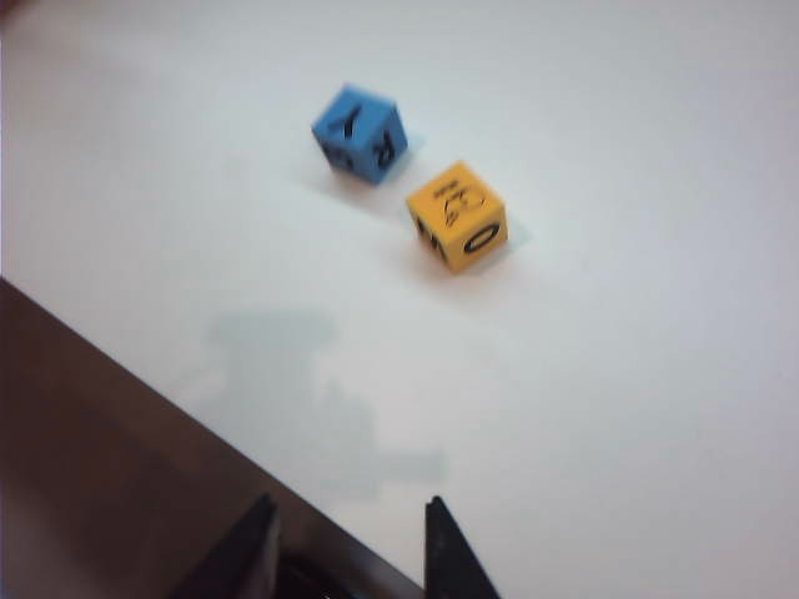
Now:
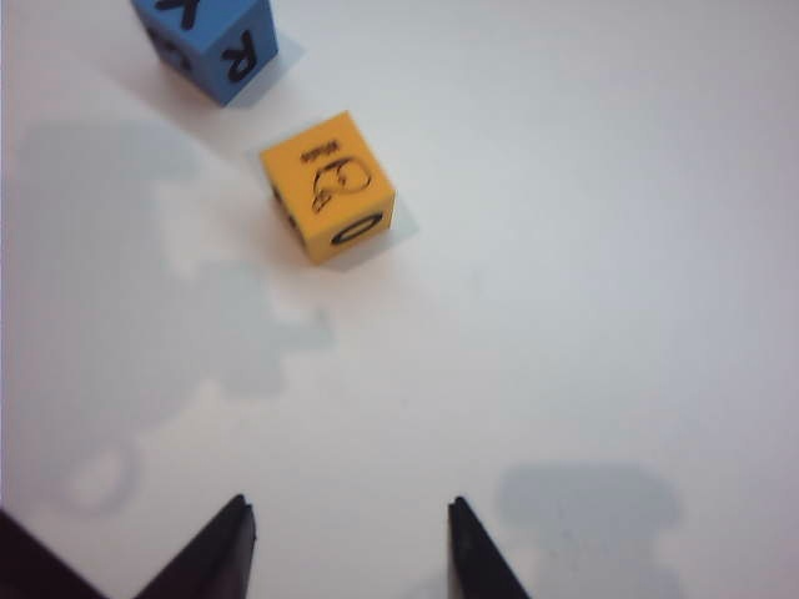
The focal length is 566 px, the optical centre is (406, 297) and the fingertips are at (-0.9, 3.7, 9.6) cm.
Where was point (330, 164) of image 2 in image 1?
[454, 194]
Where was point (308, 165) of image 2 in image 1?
[439, 198]
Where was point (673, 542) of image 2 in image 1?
out of view
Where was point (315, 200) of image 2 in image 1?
[447, 219]
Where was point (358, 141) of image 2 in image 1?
[472, 176]
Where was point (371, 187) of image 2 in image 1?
[486, 203]
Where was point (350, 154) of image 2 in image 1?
[467, 184]
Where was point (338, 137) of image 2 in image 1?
[458, 176]
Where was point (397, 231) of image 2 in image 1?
[514, 241]
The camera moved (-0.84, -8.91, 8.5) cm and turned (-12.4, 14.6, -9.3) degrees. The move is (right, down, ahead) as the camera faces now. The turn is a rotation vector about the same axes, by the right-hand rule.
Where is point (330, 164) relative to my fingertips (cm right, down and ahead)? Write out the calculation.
Match in image 1: (454, 194)
Lens distortion: small
Corrected for the turn = (454, 194) rotated by (12.4, -14.6, 9.3) degrees = (335, 57)
Parallax in y = 57 - 164 = -107 px
Pixels from centre = 57 - 297 = -240 px
Depth = (focal length · move down - pixels from centre · move ahead) / parallax = (566 · (-8.91) - (-240) · 8.5) / (-107) = (-5043.06 - (-2040)) / (-107) = -3003.06 / (-107) = 28.1 cm
Right of the camera = (x - centre x) · depth / focal length = (330 - 406) · 28.1 / 566 = -3.8 cm
Down from the camera = (y - centre y) · depth / focal length = (164 - 297) · 28.1 / 566 = -6.6 cm
From the fingertips = (right, down, depth) - fingertips = (-3.8, -6.6, 28.1) - (-0.9, 3.7, 9.6) = (-2.9, -10.3, 18.5) cm
Between the fingers? no
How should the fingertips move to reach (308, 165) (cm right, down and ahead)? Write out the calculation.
Match in image 1: (439, 198)
Lens distortion: small
Corrected for the turn = (439, 198) rotated by (12.4, -14.6, 9.3) degrees = (318, 57)
Parallax in y = 57 - 165 = -108 px
Pixels from centre = 57 - 297 = -240 px
Depth = (focal length · move down - pixels from centre · move ahead) / parallax = (566 · (-8.91) - (-240) · 8.5) / (-108) = (-5043.06 - (-2040)) / (-108) = -3003.06 / (-108) = 27.8 cm
Right of the camera = (x - centre x) · depth / focal length = (308 - 406) · 27.8 / 566 = -4.8 cm
Down from the camera = (y - centre y) · depth / focal length = (165 - 297) · 27.8 / 566 = -6.5 cm
From the fingertips = (right, down, depth) - fingertips = (-4.8, -6.5, 27.8) - (-0.9, 3.7, 9.6) = (-3.9, -10.2, 18.2) cm
Between the fingers? no
